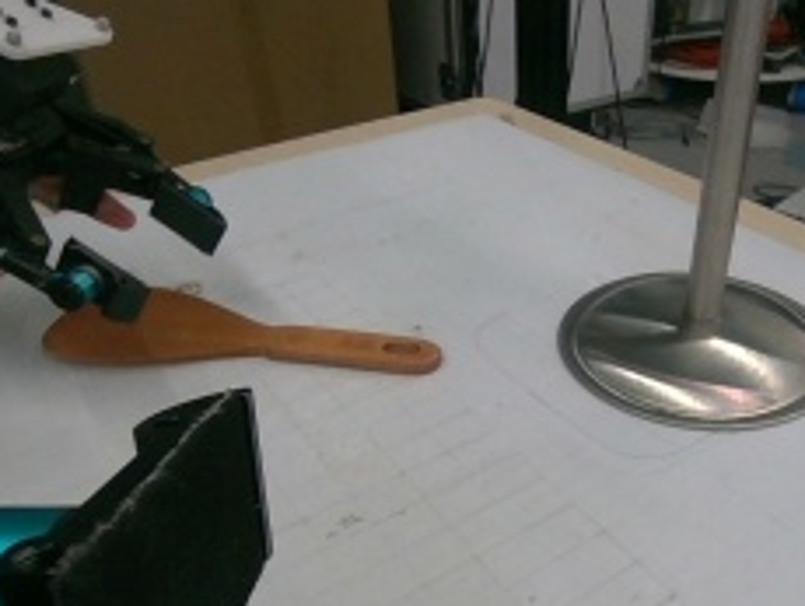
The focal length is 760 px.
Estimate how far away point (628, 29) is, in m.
2.208
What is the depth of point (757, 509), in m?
0.311
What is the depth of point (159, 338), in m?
0.406
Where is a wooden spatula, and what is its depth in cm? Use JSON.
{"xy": [183, 331], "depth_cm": 40.6}
